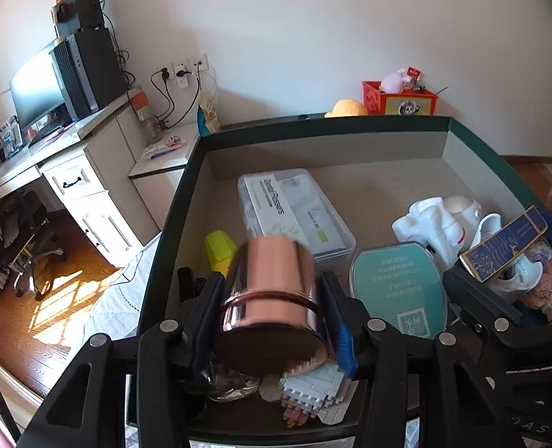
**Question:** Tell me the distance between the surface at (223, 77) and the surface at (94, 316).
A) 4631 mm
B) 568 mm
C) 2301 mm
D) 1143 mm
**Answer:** D

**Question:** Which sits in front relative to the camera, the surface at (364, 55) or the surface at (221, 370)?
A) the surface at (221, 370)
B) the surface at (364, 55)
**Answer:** A

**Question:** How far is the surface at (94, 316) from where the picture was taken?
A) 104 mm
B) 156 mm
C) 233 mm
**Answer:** B

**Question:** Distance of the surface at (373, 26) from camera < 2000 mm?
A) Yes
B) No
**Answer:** A

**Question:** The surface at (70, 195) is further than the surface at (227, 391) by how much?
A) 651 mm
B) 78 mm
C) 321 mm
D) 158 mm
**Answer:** A

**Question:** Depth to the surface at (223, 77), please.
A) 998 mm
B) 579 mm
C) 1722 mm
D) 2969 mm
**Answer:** A

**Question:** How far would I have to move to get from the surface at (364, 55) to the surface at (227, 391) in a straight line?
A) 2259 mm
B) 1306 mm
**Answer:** B

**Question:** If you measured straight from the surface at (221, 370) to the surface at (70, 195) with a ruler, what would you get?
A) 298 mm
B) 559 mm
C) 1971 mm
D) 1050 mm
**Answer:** D

